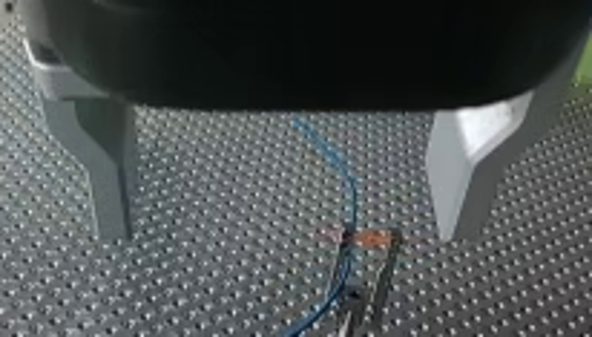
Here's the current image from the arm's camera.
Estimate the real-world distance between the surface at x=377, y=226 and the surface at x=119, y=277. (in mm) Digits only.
232
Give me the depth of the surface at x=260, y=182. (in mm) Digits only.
786
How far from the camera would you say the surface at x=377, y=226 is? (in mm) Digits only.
755
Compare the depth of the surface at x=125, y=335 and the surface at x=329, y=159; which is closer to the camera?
surface at x=125, y=335
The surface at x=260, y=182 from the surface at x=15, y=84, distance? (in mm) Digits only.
290
